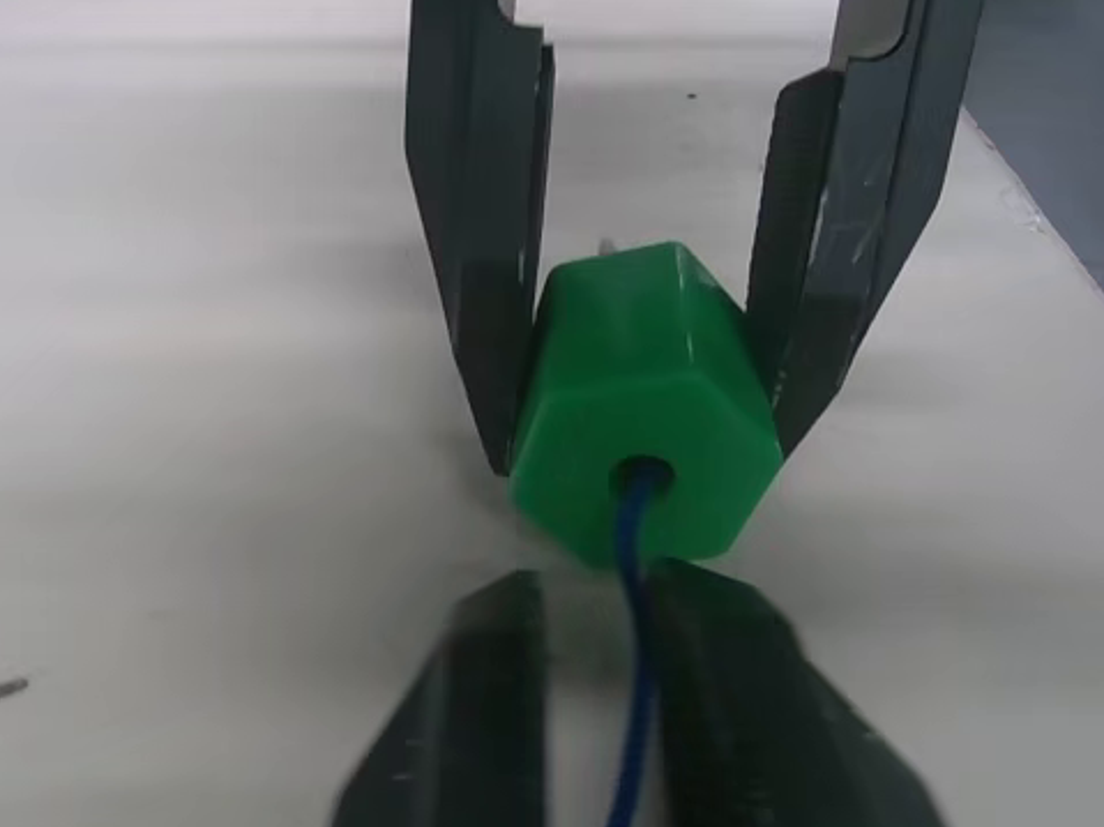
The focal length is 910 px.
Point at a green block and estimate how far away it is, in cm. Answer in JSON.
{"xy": [641, 374], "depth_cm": 9.3}
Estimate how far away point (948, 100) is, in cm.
8.9
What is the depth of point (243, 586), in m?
0.114
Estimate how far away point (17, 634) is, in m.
0.111
